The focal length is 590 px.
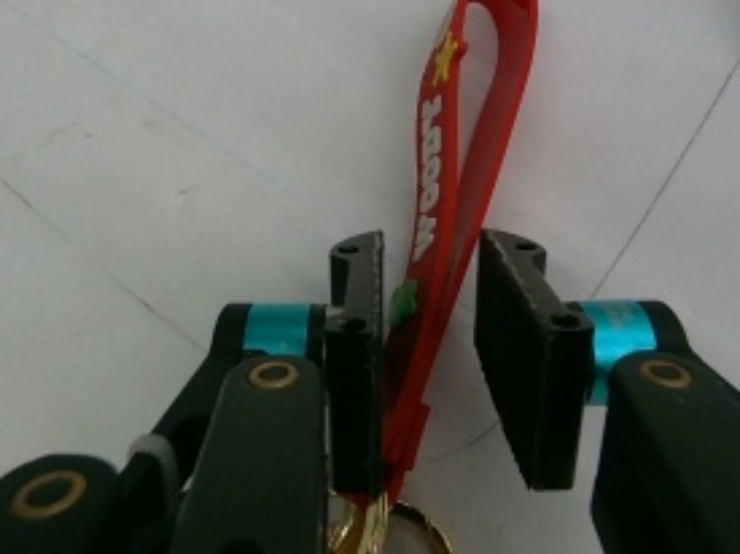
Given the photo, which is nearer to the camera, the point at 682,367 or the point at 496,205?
the point at 682,367

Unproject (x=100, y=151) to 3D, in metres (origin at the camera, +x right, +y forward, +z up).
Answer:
(-0.060, 0.130, 0.028)

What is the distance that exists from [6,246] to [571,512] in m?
0.126

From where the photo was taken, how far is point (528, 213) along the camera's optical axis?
0.386ft

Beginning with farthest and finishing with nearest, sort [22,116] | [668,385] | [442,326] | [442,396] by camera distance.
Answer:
[22,116] → [442,396] → [442,326] → [668,385]

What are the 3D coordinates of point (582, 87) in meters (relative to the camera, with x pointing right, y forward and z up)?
(0.046, 0.124, 0.041)

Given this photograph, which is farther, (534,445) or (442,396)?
(442,396)

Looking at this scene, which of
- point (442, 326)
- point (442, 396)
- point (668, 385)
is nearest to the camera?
point (668, 385)

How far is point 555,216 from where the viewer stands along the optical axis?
0.117 meters

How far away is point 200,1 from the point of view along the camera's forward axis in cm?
13.8

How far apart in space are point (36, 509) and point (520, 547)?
3.15 inches

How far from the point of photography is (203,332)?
11.7 centimetres

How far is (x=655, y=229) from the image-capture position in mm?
114

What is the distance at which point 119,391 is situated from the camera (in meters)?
0.116

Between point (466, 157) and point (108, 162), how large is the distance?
7.9cm

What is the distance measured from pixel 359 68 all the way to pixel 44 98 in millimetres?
74

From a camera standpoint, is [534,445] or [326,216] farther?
[326,216]

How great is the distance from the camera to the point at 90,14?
14.0cm

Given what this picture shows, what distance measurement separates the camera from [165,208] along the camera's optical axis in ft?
0.410

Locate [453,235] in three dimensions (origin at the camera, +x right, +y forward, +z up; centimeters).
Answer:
(1.4, 9.9, 0.7)

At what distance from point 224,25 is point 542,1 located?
7.3cm

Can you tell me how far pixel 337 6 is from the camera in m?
0.134

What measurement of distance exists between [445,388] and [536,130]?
2.25 inches
